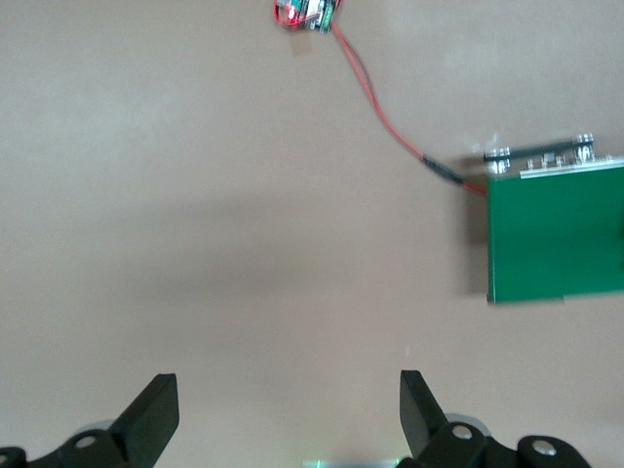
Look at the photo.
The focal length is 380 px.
In the wrist cam, what up/down offset separates the end effector's pointing axis from the small circuit board @ (x=317, y=15)? A rough figure will do.

290mm up in the tool frame.

With respect to the gripper, is the small circuit board @ (x=317, y=15) located on the left or on the right?

Right, that's it.

From this vantage point, how far off is the small circuit board @ (x=317, y=15)? A rough figure will do.

The depth is 423mm.

